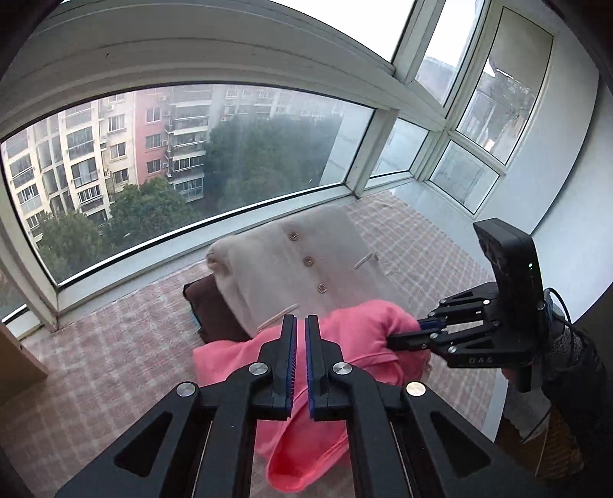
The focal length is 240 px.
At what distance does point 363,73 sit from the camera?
0.340m

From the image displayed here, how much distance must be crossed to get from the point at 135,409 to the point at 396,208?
90.2cm

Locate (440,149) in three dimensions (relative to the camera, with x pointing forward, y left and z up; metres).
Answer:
(1.025, -0.749, 0.596)

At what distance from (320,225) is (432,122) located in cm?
88.7

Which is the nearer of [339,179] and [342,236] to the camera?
[342,236]

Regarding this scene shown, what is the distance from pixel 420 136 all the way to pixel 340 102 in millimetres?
722

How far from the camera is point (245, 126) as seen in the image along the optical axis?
1.215 ft

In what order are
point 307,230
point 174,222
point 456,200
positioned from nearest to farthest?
point 307,230, point 174,222, point 456,200

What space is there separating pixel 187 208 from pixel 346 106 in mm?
434

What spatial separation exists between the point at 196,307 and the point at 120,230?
9.32 inches

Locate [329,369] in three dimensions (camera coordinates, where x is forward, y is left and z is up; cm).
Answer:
(8.2, -1.0, -4.2)

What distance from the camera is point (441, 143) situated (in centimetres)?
100.6

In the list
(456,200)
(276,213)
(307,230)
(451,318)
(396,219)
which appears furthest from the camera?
(456,200)

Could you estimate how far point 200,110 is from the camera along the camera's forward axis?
0.287 meters

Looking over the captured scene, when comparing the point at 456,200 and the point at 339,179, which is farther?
the point at 456,200

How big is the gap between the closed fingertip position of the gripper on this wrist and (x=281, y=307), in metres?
0.111

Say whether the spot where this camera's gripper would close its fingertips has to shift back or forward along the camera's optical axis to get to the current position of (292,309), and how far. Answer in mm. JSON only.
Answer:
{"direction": "forward", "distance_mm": 112}

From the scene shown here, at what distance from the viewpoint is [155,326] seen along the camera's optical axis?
11.75 inches

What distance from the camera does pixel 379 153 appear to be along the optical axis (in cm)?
64.0

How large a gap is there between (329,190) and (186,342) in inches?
22.55

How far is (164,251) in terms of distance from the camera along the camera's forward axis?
392 millimetres

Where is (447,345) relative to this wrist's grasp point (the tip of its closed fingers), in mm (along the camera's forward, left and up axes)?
(34, -124, -39)

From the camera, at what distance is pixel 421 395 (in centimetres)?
6.2

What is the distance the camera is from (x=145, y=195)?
32.2 cm

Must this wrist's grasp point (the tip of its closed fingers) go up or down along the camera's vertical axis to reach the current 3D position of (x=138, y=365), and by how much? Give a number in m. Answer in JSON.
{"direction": "down", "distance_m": 0.116}

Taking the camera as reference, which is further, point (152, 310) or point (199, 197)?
point (199, 197)

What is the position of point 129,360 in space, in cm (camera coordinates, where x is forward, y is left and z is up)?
(24.7, 24.9, -14.6)
